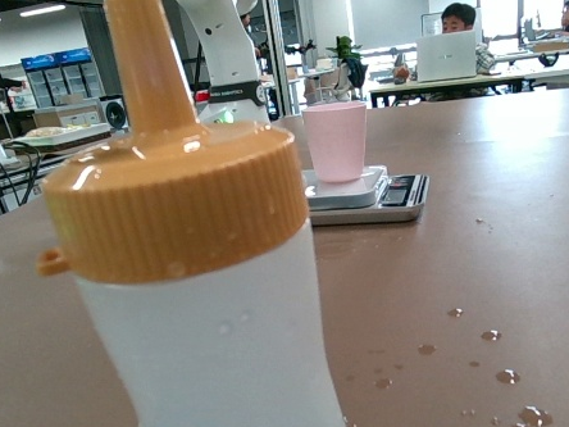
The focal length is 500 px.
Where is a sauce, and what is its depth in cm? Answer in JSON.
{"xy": [212, 331], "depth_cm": 10.3}
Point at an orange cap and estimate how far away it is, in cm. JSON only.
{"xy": [167, 194], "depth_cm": 9.2}
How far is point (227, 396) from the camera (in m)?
0.110
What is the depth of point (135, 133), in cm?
10.5
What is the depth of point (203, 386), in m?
0.108
